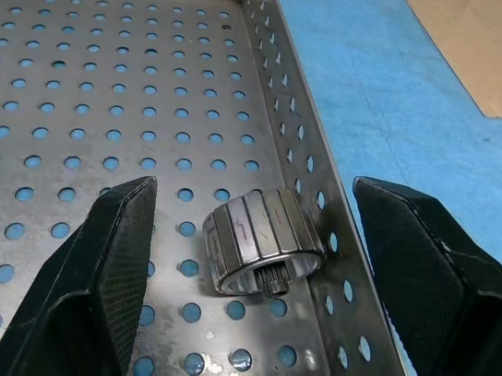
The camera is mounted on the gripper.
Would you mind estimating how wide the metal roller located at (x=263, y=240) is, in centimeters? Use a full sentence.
Width-wise, the metal roller located at (x=263, y=240) comes in at 3.4 cm.
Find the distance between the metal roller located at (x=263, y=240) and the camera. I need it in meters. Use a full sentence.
In camera coordinates, the metal roller located at (x=263, y=240) has a depth of 0.105 m.
